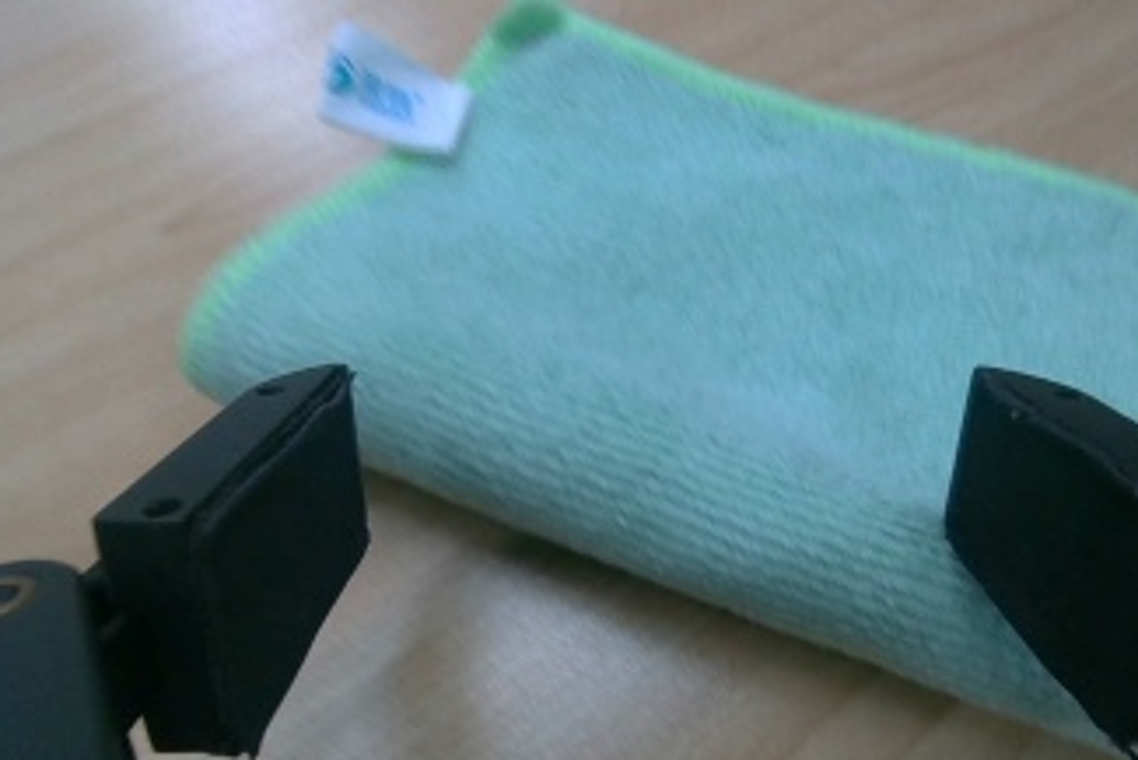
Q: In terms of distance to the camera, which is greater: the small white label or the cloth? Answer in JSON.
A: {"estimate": "small white label"}
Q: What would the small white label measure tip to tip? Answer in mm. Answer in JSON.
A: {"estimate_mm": 29}
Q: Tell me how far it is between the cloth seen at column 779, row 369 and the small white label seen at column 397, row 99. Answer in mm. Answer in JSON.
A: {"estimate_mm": 102}
